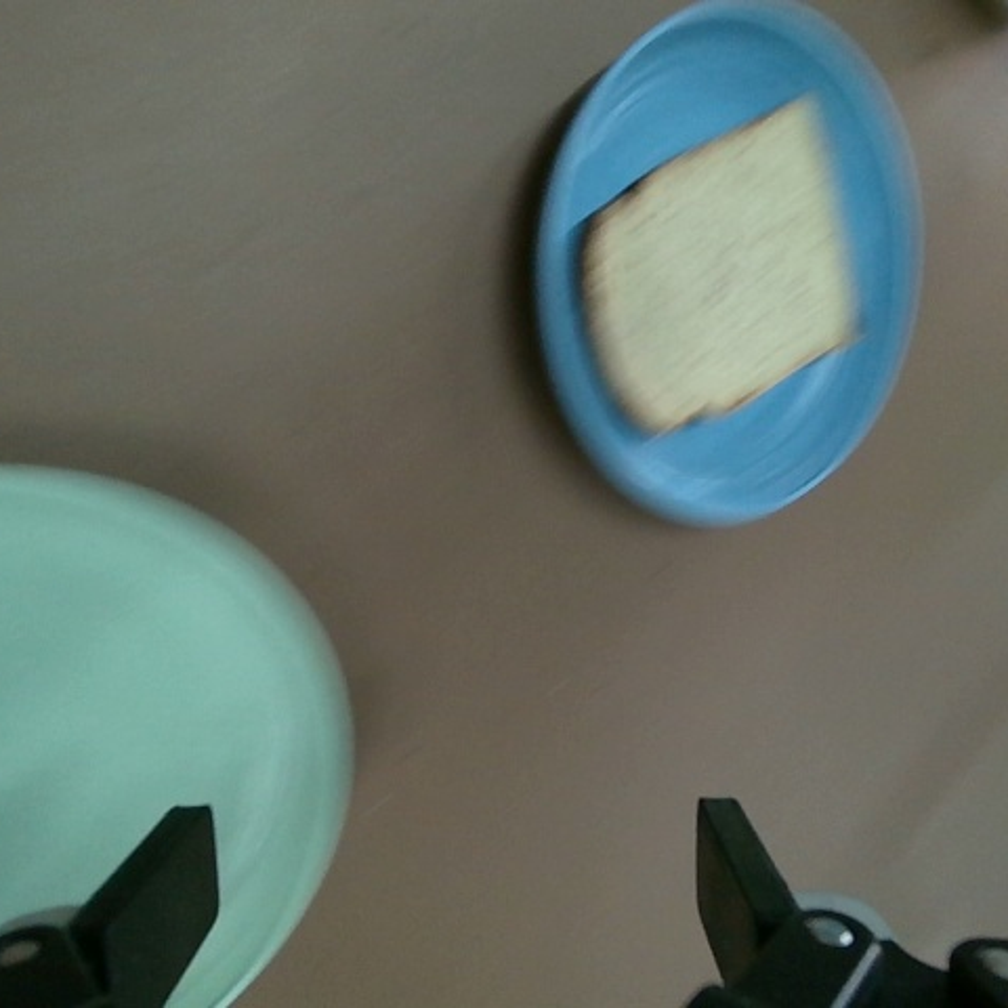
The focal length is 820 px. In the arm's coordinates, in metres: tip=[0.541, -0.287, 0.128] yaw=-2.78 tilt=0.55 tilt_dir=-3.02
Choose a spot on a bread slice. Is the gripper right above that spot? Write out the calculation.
Bread slice: pixel (712, 267)
Where the gripper would land: (293, 642)
Gap right in the picture ≈ 0.172 m
Gap up in the picture ≈ 0.121 m
Picture right, in the arm's axes = (cos(yaw), sin(yaw)) = (cos(-2.78), sin(-2.78)) = (-0.935, -0.354)
Picture up, in the arm's axes = (-sin(yaw), cos(yaw)) = (0.354, -0.935)
Move = gap right × picture right + gap up × picture up = 0.172 × (-0.935, -0.354) + 0.121 × (0.354, -0.935) = (-0.118, -0.174) m
New position = tip + move = (0.541, -0.287) + (-0.118, -0.174) = (0.423, -0.461) m
Distance to move = √((-0.118)² + (-0.174)²) = 0.210 m
Lined up (within 0.02 m)? 0.210 ≥ 0.02, so no
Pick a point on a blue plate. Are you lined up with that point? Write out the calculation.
Blue plate: pixel (712, 68)
Where the gripper would land: (293, 642)
Gap right in the picture ≈ 0.185 m
Gap up in the picture ≈ 0.200 m
Picture right, in the arm's axes = (cos(yaw), sin(yaw)) = (cos(-2.78), sin(-2.78)) = (-0.935, -0.354)
Picture up, in the arm's axes = (-sin(yaw), cos(yaw)) = (0.354, -0.935)
Move = gap right × picture right + gap up × picture up = 0.185 × (-0.935, -0.354) + 0.200 × (0.354, -0.935) = (-0.102, -0.252) m
New position = tip + move = (0.541, -0.287) + (-0.102, -0.252) = (0.439, -0.539) m
Distance to move = √((-0.102)² + (-0.252)²) = 0.272 m
Lined up (within 0.02 m)? 0.272 ≥ 0.02, so no
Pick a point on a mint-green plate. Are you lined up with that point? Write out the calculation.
Mint-green plate: pixel (70, 660)
Where the gripper would land: (293, 642)
Gap right in the picture ≈ -0.063 m
Gap up in the picture ≈ 0.005 m (measured parallel to the ground, though from here the point appears below the landing spot)
Picture right, in the arm's axes = (cos(yaw), sin(yaw)) = (cos(-2.78), sin(-2.78)) = (-0.935, -0.354)
Picture up, in the arm's axes = (-sin(yaw), cos(yaw)) = (0.354, -0.935)
Move = gap right × picture right + gap up × picture up = -0.063 × (-0.935, -0.354) + 0.005 × (0.354, -0.935) = (0.061, 0.018) m
New position = tip + move = (0.541, -0.287) + (0.061, 0.018) = (0.602, -0.269) m
Distance to move = √(0.061² + 0.018²) = 0.064 m
Lined up (within 0.02 m)? 0.064 ≥ 0.02, so no
